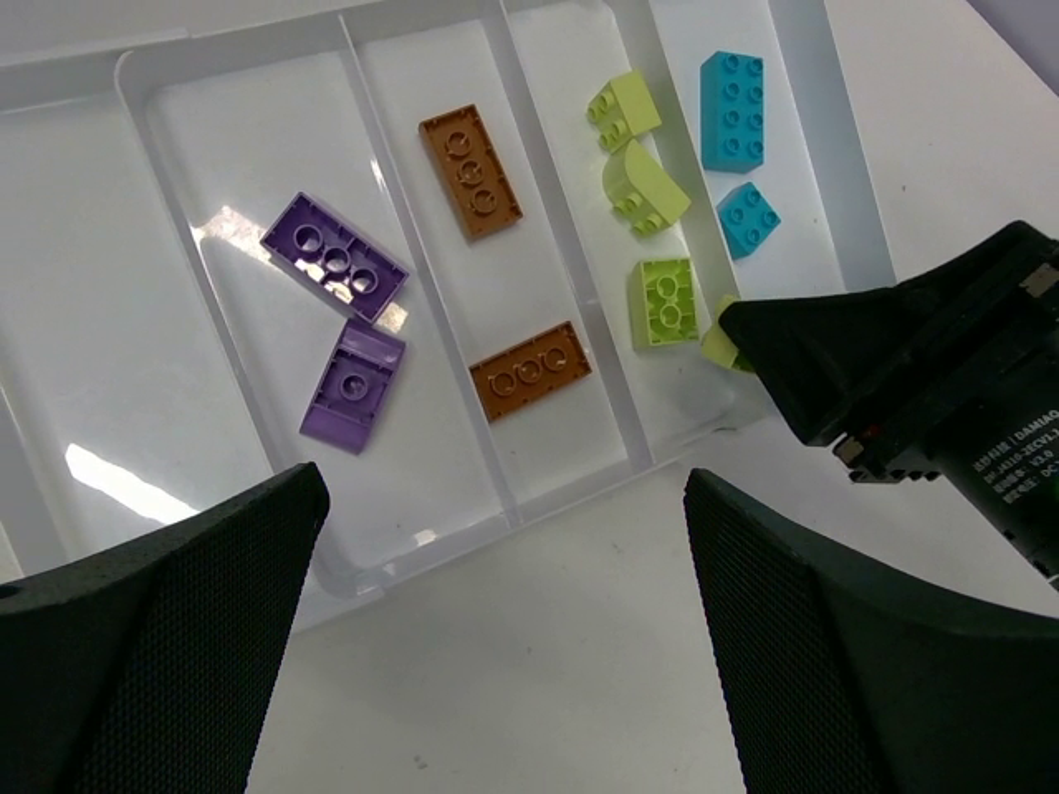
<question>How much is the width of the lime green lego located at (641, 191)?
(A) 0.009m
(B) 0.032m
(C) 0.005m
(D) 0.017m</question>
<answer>B</answer>
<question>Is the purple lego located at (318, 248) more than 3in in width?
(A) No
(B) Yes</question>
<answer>A</answer>
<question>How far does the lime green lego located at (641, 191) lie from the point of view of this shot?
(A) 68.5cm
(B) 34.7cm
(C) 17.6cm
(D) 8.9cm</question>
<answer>B</answer>
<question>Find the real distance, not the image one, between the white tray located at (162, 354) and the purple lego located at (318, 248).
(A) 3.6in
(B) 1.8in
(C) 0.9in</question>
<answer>A</answer>
